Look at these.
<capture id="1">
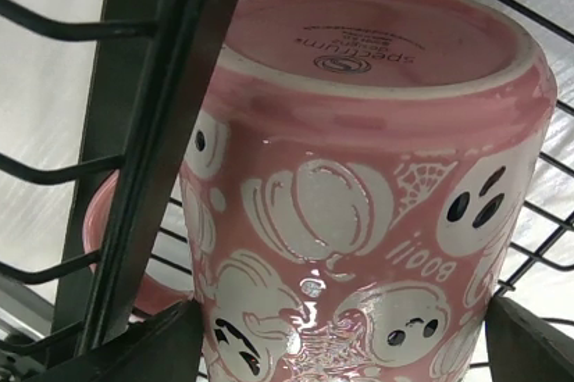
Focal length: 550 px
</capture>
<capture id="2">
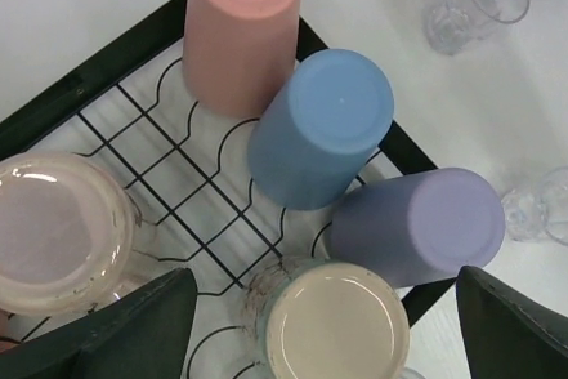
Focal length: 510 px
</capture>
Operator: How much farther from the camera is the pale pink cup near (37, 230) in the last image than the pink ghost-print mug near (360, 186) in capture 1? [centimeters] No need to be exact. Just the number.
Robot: 16
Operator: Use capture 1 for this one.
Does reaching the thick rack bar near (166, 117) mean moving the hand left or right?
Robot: left
